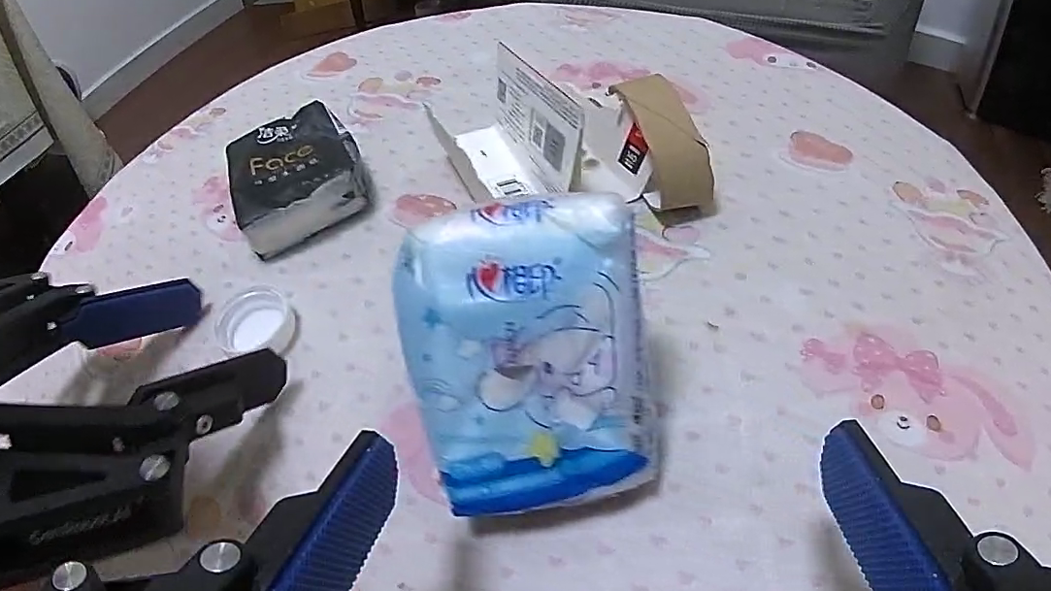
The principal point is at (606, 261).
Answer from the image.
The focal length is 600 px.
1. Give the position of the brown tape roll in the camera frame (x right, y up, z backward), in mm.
23, 41, -216
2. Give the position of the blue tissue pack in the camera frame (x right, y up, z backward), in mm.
-18, -21, -134
